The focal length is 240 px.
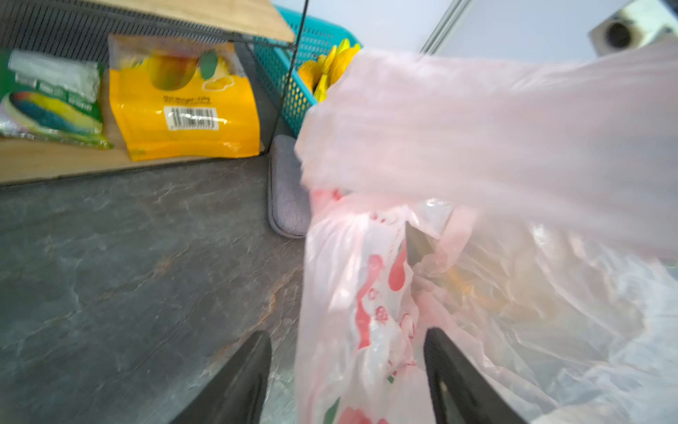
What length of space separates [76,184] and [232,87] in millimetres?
182

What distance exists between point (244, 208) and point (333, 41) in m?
0.433

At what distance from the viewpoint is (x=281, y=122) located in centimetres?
43.1

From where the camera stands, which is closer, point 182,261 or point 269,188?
point 182,261

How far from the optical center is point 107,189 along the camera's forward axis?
0.250m

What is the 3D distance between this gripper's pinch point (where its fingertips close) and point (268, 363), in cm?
3.2

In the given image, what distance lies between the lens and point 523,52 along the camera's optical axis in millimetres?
596

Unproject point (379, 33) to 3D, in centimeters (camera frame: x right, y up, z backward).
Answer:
(9.7, 43.6, -63.2)

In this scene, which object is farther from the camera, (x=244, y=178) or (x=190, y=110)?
(x=244, y=178)

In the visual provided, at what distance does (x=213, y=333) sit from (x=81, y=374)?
0.089m

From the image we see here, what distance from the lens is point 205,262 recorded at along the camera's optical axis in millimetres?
258

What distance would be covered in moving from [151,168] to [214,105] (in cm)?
10.7

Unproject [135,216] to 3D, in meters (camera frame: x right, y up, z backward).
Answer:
(-0.219, -0.008, -0.250)

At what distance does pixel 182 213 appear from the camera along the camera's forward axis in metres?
0.273

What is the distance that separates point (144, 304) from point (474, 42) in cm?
88.2

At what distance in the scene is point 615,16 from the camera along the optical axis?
15.0 cm

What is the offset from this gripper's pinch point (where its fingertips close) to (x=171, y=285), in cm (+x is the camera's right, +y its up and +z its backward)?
(-16.8, -2.0, -13.9)

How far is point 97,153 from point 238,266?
0.176 m

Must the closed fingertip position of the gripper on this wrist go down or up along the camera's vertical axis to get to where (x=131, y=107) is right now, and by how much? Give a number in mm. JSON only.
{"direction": "up", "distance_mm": 140}

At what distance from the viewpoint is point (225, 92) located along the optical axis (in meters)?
0.271

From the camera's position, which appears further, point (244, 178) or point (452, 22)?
point (452, 22)

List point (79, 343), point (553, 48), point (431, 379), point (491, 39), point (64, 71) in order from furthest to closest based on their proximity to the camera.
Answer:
point (491, 39), point (553, 48), point (64, 71), point (79, 343), point (431, 379)

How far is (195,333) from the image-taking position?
223 millimetres

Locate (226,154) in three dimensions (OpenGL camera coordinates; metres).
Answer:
(-0.141, 0.061, -0.288)

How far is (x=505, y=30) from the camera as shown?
2.015 feet

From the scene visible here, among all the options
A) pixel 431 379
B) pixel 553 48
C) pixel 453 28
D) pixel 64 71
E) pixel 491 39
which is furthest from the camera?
pixel 453 28

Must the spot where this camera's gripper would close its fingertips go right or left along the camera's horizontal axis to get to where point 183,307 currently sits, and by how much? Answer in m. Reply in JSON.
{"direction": "left", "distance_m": 0.153}
